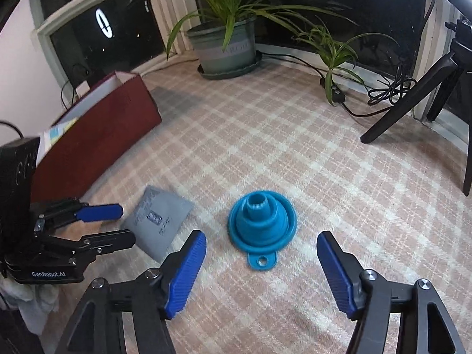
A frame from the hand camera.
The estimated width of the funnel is 2.4 in.
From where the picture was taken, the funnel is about 6.0 in away.
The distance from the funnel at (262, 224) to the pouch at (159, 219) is 4.5 in.
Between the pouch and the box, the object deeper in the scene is the box.
